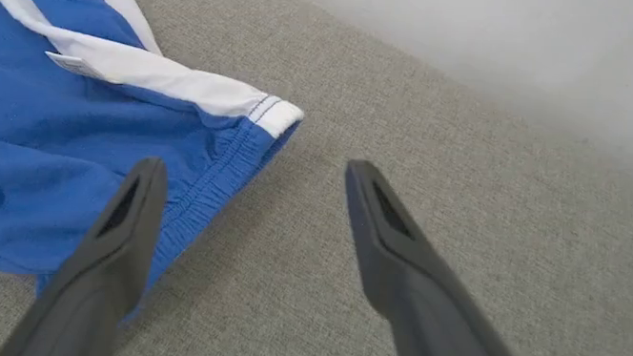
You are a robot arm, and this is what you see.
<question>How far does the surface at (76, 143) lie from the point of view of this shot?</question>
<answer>20.8 centimetres from the camera.</answer>
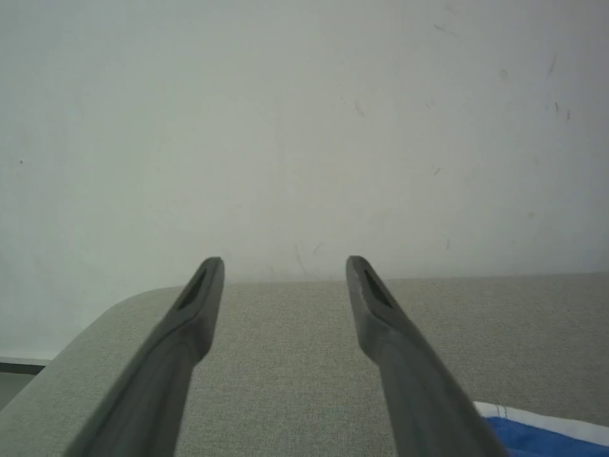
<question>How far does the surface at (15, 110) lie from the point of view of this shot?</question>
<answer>49.9 centimetres from the camera.</answer>
